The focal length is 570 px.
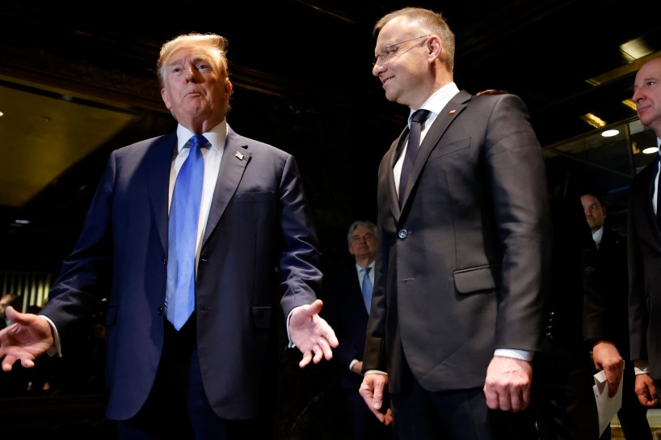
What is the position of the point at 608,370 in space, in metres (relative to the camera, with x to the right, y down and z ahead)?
(0.99, 0.54, 2.07)

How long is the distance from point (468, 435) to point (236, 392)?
0.57 m

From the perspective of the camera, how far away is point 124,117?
13.1 ft

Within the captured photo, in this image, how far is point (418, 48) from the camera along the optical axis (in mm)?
1832

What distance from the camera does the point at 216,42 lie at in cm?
197

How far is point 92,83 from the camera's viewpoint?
370 cm

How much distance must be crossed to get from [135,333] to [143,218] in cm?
34

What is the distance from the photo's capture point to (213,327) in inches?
58.8

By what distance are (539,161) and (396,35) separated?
0.67 meters

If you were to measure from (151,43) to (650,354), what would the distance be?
11.2 ft

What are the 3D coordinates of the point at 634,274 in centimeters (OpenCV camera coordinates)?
(120, 22, 229)

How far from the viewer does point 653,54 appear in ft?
12.2

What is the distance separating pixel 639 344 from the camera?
2.18 m

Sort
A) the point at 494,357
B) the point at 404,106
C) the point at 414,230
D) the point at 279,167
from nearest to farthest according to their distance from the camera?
the point at 494,357 < the point at 414,230 < the point at 279,167 < the point at 404,106

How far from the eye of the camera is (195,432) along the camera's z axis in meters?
1.44

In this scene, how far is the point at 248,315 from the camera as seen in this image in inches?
60.6

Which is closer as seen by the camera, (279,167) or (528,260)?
(528,260)

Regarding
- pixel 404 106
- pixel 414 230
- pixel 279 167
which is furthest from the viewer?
pixel 404 106

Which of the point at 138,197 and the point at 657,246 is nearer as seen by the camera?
the point at 138,197

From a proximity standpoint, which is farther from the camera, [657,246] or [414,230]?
[657,246]

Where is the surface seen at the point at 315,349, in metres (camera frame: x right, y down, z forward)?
(-0.04, 0.33, 1.45)

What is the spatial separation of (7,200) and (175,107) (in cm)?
373

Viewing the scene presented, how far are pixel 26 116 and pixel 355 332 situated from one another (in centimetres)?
276
